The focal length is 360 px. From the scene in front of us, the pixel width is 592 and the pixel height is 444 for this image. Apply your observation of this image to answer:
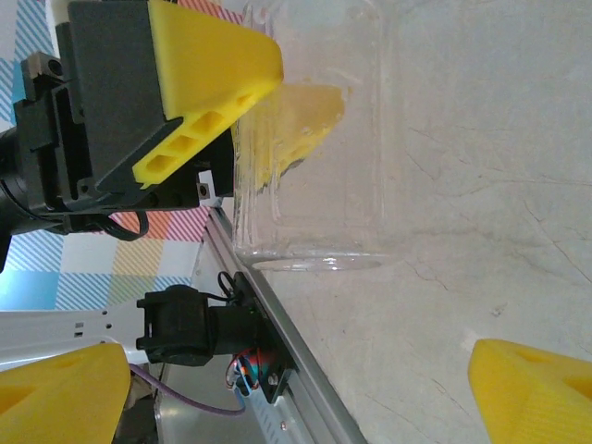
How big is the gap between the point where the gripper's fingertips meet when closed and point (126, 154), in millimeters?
77

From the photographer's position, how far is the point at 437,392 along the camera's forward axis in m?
0.254

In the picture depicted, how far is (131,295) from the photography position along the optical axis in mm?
746

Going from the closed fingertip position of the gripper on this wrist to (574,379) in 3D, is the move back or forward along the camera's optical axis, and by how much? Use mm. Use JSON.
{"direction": "back", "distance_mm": 24}

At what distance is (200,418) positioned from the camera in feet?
2.129

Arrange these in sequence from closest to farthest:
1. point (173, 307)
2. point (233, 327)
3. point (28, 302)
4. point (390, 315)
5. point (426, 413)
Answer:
point (426, 413) → point (390, 315) → point (173, 307) → point (233, 327) → point (28, 302)

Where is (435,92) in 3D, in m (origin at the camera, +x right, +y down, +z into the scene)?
(0.114, -0.104, 0.288)

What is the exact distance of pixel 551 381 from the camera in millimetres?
67

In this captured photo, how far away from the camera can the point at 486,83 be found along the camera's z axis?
0.250 meters

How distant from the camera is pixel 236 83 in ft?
0.352

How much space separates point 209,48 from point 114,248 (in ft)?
2.201

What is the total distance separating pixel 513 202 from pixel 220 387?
521 millimetres

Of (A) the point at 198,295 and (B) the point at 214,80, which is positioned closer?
(B) the point at 214,80

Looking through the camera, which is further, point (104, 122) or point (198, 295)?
point (198, 295)

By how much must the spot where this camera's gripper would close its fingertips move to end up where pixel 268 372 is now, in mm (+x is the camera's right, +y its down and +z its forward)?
(-29, 146, 348)

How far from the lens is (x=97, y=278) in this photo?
2.294 ft

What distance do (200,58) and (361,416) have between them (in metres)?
0.314

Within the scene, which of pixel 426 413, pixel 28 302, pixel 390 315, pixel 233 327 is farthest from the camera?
pixel 28 302

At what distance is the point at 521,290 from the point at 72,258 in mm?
699

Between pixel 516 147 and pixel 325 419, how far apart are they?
29.5cm

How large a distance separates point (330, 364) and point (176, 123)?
0.313m

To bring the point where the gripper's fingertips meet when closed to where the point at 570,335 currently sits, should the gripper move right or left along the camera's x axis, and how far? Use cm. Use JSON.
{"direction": "right", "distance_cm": 14.7}

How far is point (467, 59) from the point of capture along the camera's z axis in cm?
26.5

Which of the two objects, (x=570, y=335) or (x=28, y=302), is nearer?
(x=570, y=335)

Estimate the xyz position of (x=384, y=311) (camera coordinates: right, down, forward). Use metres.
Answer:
(0.078, 0.074, 0.307)

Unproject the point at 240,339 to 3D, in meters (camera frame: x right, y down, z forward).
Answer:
(-0.065, 0.148, 0.459)

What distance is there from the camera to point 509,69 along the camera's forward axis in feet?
0.778
